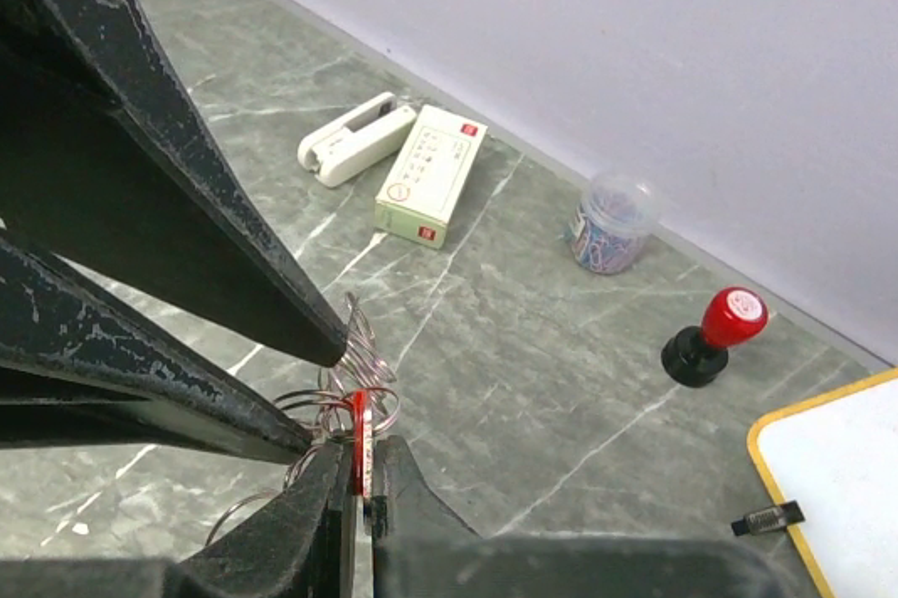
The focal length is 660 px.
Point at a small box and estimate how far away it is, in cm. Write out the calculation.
Position in the image: (426, 178)
Edges: (396, 163), (461, 187)
Size in pixels = √((461 − 396)² + (187 − 163)²) = 69 px
Real size ≈ 5.2 cm
Depth = focal length × real size ÷ size in pixels = 660 × 5.2 ÷ 69 = 49.7 cm
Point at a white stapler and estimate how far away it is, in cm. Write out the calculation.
Position in the image: (367, 135)
Edges: (307, 169), (411, 108)
Size in pixels = √((411 − 307)² + (169 − 108)²) = 121 px
Real size ≈ 10.1 cm
Depth = focal length × real size ÷ size in pixels = 660 × 10.1 ÷ 121 = 55.1 cm
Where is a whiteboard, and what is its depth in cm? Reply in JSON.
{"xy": [841, 454], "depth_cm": 40.0}
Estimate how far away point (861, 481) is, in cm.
39.1
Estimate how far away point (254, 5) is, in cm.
63.4
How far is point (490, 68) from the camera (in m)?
0.580
